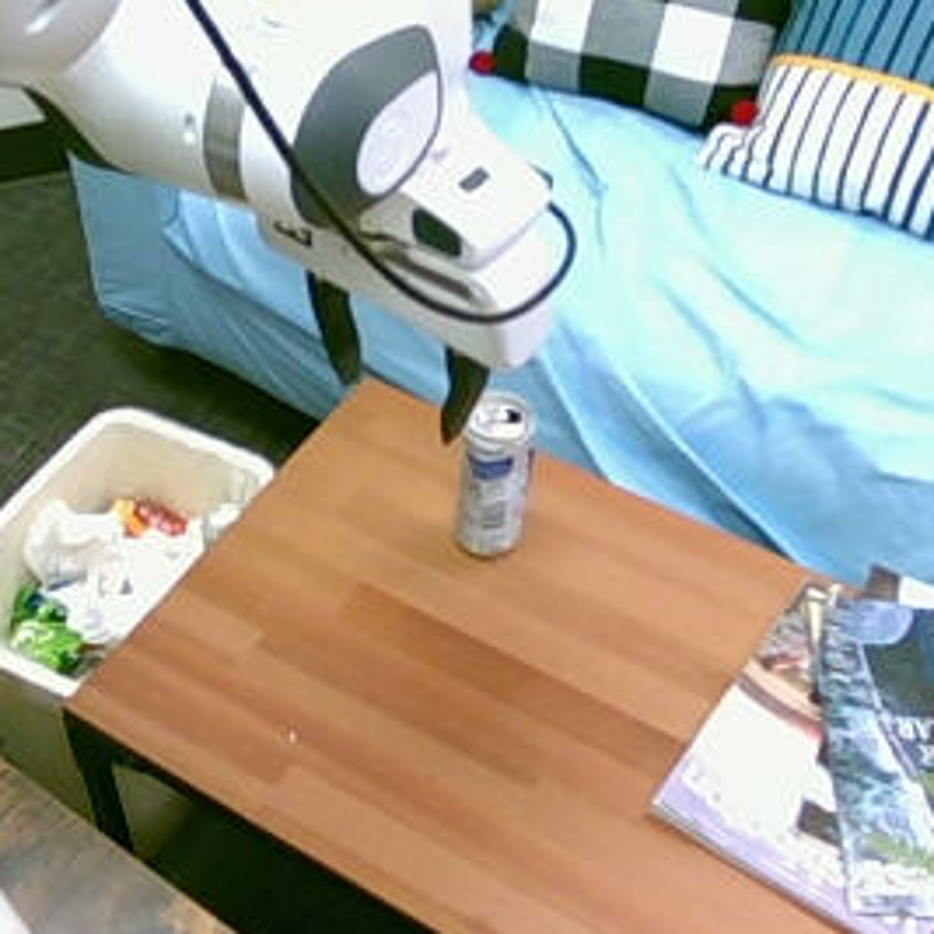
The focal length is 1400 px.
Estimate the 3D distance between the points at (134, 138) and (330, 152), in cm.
10.4
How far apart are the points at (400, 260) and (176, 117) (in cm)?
19.4
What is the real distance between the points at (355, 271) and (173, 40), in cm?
22.5
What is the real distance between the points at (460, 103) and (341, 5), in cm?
12.0
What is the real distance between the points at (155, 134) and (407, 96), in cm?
12.0
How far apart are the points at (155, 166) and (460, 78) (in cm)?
16.8
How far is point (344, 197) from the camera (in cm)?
64.3
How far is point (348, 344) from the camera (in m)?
0.908
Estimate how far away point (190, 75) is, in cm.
64.1
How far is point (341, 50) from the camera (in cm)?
62.3
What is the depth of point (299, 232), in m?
0.856
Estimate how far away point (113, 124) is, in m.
0.665
